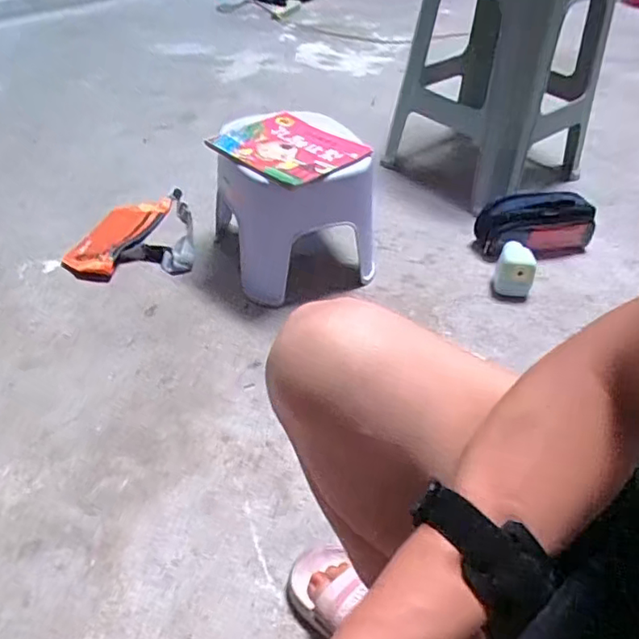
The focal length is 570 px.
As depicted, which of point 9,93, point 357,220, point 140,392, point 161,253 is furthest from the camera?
point 9,93

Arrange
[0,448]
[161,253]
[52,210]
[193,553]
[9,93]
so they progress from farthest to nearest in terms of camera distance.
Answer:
[9,93], [52,210], [161,253], [0,448], [193,553]

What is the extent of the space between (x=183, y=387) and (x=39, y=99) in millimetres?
1298

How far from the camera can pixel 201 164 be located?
143.0 cm

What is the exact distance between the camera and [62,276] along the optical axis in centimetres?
103.8

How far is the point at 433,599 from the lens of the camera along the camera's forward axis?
9.63 inches

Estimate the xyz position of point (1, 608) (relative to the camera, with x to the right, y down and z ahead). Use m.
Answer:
(-0.345, 0.314, 0.617)

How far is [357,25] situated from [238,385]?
217.7 centimetres

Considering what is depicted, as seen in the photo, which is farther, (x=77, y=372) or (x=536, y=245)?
(x=536, y=245)

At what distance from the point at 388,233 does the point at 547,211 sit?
0.994 feet

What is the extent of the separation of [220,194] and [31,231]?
1.436 feet

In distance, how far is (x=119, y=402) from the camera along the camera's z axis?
0.83 metres

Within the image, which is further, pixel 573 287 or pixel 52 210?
pixel 52 210

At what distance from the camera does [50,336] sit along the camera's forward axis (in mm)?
929

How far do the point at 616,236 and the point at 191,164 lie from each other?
99.6cm

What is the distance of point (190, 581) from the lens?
0.65 meters

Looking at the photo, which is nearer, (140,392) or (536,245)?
(140,392)

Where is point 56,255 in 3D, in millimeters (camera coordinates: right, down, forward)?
(-500, -122, 1083)

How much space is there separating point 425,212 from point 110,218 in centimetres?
65.6

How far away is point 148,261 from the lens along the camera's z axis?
106.9 cm

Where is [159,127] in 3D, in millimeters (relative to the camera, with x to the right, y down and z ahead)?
(-455, -546, 1613)

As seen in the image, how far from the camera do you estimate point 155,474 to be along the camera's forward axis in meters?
0.75

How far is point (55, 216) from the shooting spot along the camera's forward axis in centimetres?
120.8
